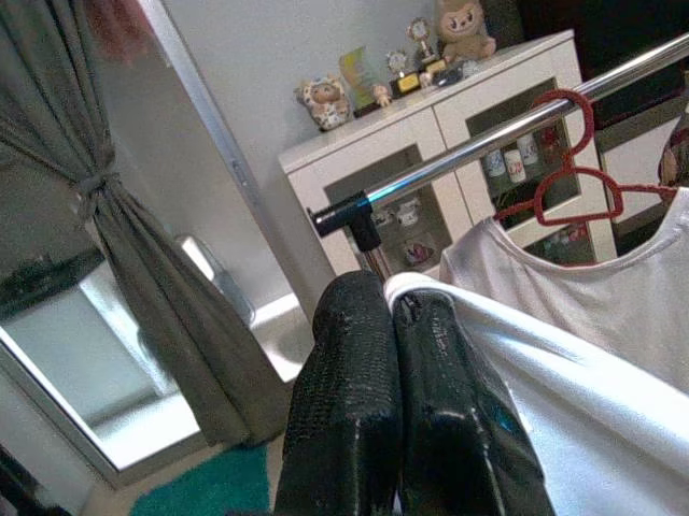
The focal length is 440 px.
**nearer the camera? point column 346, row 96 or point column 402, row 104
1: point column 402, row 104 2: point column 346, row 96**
1

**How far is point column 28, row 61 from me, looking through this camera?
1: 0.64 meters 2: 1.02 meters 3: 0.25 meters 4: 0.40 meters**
2

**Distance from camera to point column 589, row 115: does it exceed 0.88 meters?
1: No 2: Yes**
1

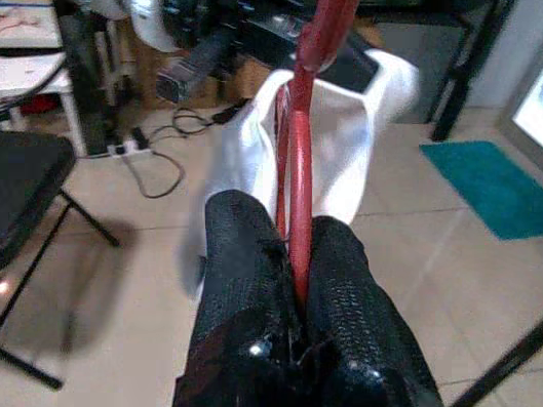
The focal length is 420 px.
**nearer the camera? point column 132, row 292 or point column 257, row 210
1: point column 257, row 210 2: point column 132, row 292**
1

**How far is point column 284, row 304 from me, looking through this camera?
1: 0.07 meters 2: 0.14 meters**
1

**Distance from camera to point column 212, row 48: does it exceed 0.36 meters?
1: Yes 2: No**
2

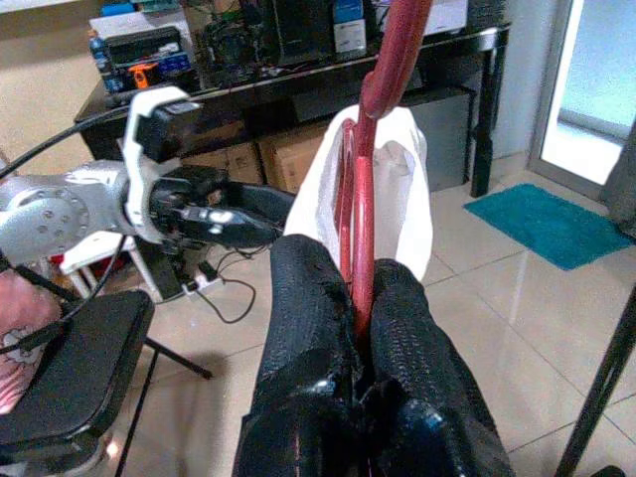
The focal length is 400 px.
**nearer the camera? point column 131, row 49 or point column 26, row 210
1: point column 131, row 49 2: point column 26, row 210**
2

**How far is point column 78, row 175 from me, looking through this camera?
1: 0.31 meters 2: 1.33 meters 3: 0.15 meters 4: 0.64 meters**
1

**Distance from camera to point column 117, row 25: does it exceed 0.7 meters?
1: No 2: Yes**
2

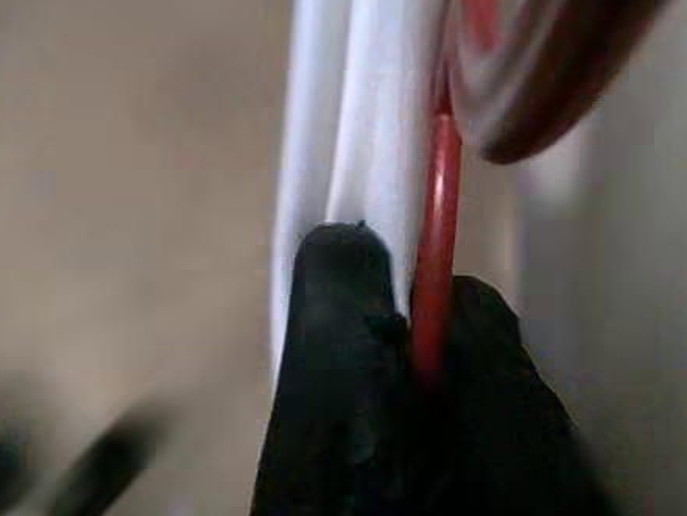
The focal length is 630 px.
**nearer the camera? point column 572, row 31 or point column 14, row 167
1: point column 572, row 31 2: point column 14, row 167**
1

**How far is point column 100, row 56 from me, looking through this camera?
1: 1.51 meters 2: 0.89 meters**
2

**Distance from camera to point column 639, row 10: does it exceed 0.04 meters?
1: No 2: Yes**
2

